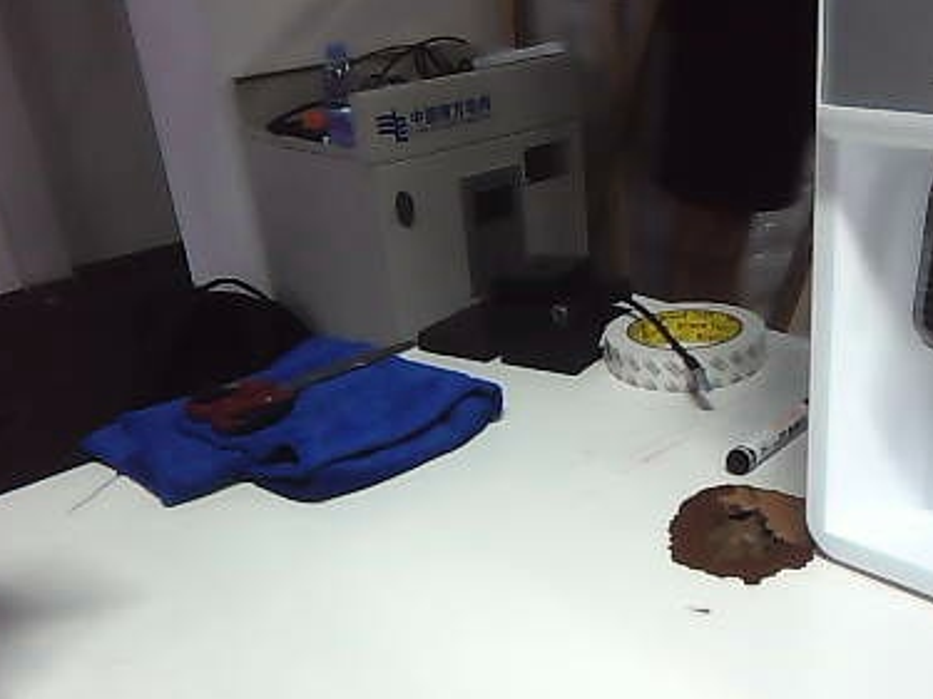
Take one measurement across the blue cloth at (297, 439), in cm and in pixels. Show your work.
Actual size ≈ 24.3 cm
Edges: (126, 473), (500, 400)
Size in pixels = √((500 - 126)² + (473 - 400)²) = 381 px
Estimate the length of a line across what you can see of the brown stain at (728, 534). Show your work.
Actual size ≈ 7.3 cm
Edges: (670, 534), (807, 534)
Size in pixels = 807 - 670 = 137 px
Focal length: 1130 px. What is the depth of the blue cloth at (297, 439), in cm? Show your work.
Distance = focal length × actual size / size in pixels = 1130 × 24.3 / 381 = 72.1 cm
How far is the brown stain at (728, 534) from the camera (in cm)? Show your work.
Distance = focal length × actual size / size in pixels = 1130 × 7.3 / 137 = 60.2 cm
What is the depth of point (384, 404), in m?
0.724
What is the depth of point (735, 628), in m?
0.532
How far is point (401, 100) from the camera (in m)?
1.928
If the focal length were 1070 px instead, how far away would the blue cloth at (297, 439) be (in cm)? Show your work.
Distance = focal length × actual size / size in pixels = 1070 × 24.3 / 381 = 68.2 cm
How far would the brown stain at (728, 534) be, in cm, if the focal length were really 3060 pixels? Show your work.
Distance = focal length × actual size / size in pixels = 3060 × 7.3 / 137 = 163.1 cm
